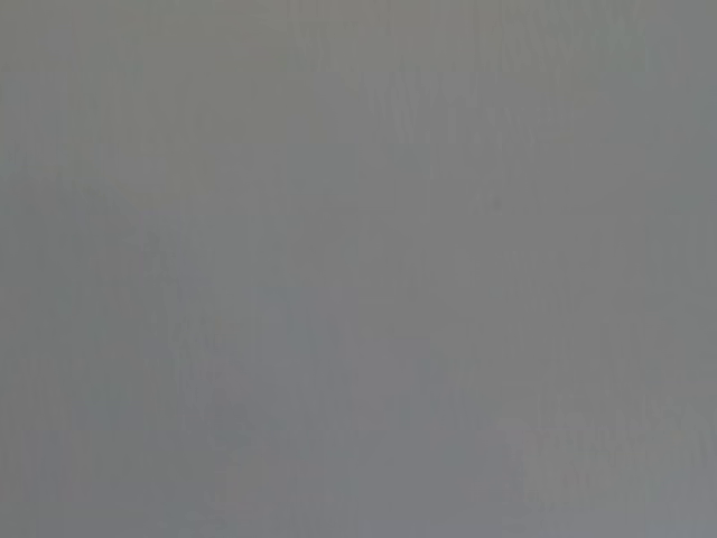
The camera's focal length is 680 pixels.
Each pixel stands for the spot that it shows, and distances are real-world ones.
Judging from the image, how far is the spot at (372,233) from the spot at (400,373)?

It's about 7.5 centimetres.

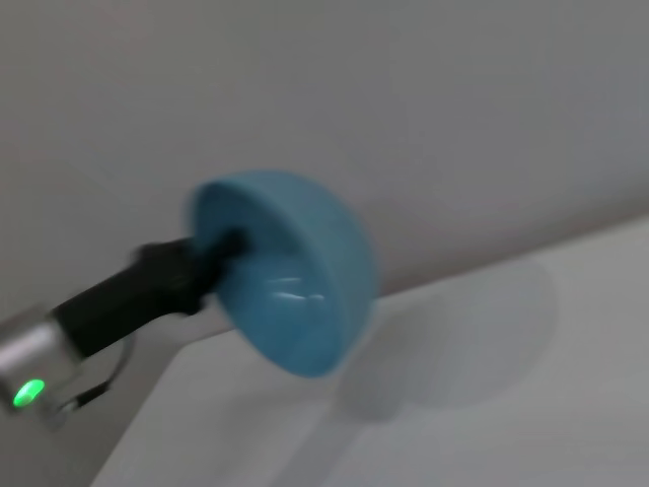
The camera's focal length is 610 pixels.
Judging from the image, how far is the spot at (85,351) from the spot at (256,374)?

It's about 31.6 centimetres.

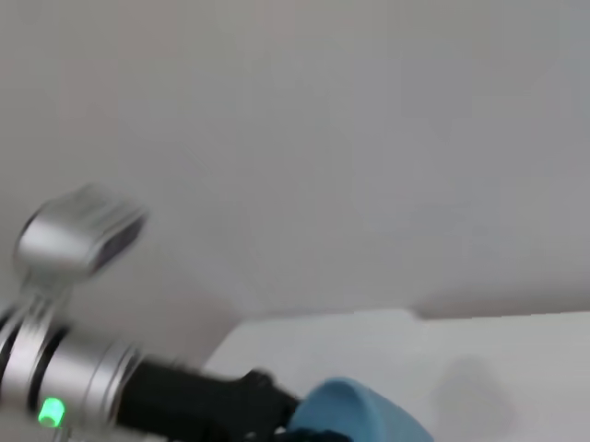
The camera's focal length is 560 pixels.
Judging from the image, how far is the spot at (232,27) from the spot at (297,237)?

It's about 24.4 centimetres.

